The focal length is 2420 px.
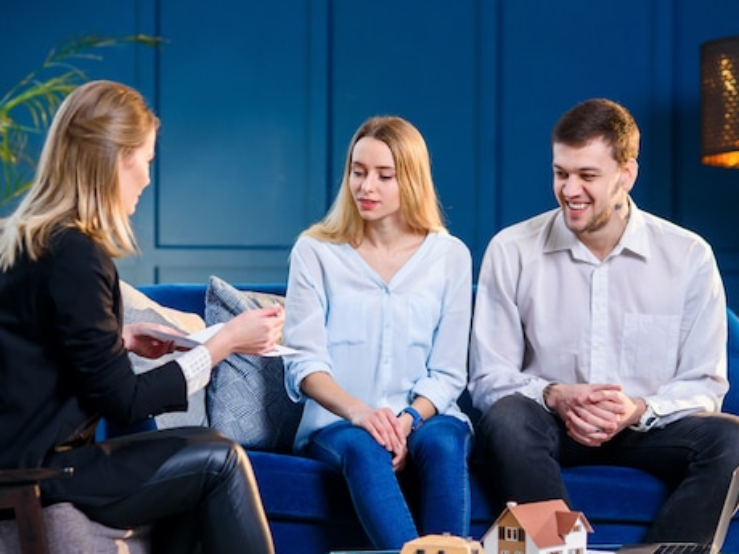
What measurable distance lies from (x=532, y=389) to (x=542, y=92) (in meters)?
3.74

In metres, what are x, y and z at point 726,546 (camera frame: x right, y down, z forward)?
(0.75, 0.56, 5.06)

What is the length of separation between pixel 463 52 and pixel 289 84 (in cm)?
65

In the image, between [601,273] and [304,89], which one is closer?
[601,273]

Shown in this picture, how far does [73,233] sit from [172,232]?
4.99m

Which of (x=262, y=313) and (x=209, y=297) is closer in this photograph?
(x=262, y=313)

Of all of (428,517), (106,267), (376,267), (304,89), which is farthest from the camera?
(304,89)

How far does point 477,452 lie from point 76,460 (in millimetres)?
1604

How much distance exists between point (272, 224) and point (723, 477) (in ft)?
14.0

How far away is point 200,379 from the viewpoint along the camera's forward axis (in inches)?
164

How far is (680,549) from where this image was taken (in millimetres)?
3991

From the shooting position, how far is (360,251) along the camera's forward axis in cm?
561

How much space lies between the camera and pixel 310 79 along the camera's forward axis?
884 cm

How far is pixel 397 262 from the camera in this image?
5574mm

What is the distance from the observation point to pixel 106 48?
8.80m

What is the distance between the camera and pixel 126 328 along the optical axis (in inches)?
176

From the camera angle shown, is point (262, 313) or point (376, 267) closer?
point (262, 313)

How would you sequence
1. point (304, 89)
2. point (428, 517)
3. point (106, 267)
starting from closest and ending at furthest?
1. point (106, 267)
2. point (428, 517)
3. point (304, 89)

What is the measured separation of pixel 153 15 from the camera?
8778 millimetres

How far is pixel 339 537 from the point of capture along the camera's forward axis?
4973mm

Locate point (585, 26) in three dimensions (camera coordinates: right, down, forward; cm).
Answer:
(80, -92, 894)

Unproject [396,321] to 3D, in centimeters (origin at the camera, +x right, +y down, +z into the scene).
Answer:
(6, 10, 543)

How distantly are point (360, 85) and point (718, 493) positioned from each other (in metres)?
4.34
